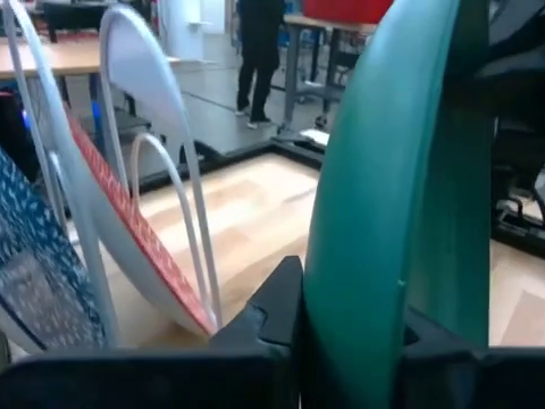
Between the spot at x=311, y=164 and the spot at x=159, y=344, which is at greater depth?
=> the spot at x=311, y=164
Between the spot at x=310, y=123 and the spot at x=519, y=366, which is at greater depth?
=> the spot at x=310, y=123
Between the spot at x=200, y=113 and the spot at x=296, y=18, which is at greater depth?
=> the spot at x=200, y=113
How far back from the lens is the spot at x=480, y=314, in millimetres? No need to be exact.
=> roughly 167mm
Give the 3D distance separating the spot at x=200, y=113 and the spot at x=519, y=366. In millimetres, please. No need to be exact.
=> roughly 3917mm
